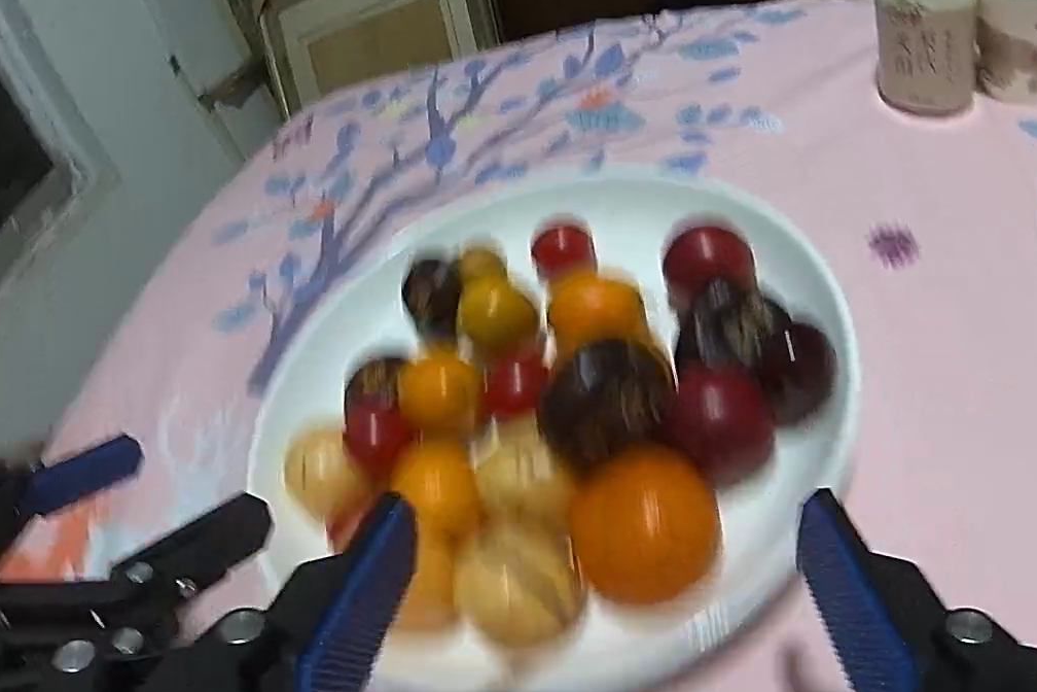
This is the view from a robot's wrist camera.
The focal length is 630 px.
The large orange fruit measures 4.6 centimeters across.
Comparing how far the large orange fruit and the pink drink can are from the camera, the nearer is the large orange fruit.
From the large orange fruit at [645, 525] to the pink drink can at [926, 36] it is 31.3 centimeters.
